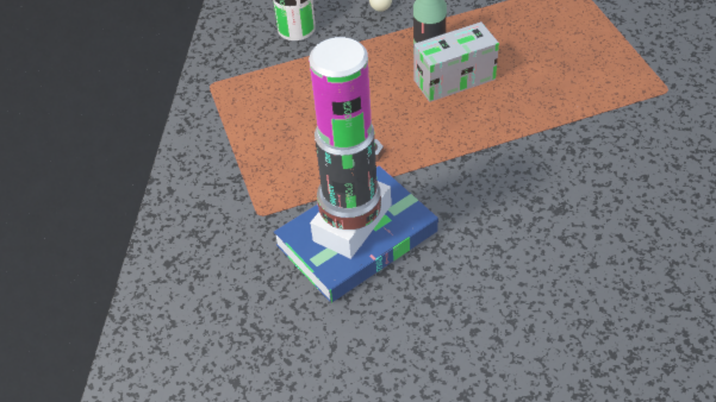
how far away is the point at 692,148 from the camera in this shot
(Unit: feet) Digits only.
4.4

How far is the box at pixel 455,61 from where the picture was taken? (Unit: feet) Digits only.
4.5

What's nearer the camera in this picture, the bottle at pixel 429,12 or the point at 61,370?
bottle at pixel 429,12

Under 10 feet from the camera, the can at pixel 292,0? (Y/N)
Y

The point at 144,186 closer than the point at 328,240? (Y/N)
N

Report the point-to-point distance between the box at pixel 455,61 and the bottle at pixel 429,12. (Unit: feet) Digits only.
0.3

please estimate depth for the point at 622,51
(Unit: feet) Digits only.
4.9

Say whether the point at 381,208 is located less than 6 feet from the camera that shot this. (Y/N)
Y

